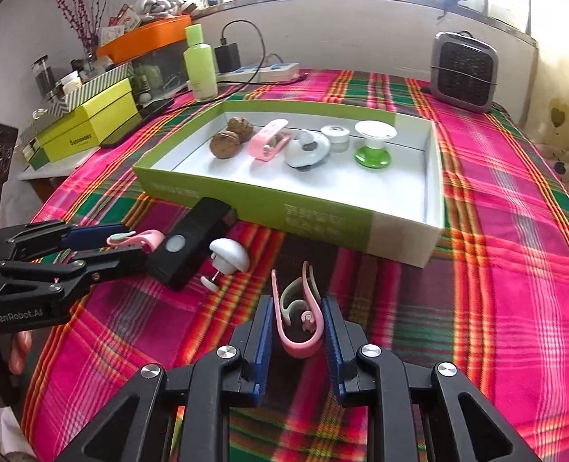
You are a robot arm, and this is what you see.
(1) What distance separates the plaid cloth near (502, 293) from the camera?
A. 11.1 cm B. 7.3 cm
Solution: A
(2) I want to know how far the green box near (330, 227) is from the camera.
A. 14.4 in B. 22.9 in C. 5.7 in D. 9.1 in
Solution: C
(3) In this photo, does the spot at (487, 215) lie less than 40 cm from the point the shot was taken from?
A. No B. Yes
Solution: B
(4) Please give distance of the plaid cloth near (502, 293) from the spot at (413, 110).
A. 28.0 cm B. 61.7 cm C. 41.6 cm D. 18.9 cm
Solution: A
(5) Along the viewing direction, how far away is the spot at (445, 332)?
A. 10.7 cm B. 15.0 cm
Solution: A
